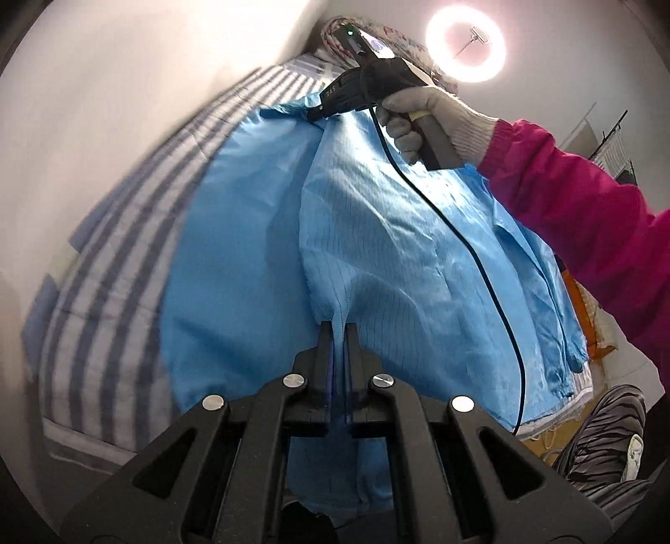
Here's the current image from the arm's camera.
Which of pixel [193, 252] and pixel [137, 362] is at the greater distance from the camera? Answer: pixel [193, 252]
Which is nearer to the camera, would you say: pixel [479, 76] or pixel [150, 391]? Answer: pixel [150, 391]
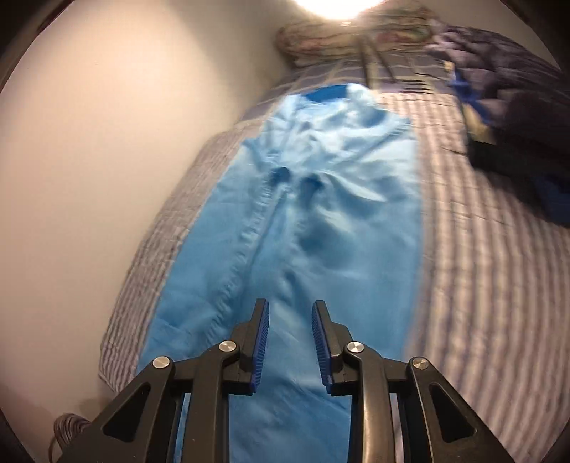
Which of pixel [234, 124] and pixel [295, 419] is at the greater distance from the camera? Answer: pixel [234, 124]
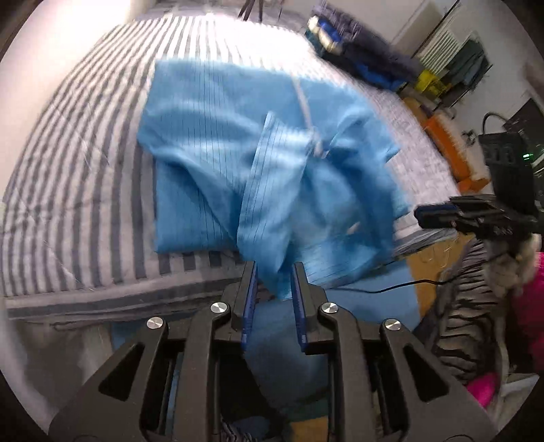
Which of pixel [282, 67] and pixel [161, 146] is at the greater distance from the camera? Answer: pixel [282, 67]
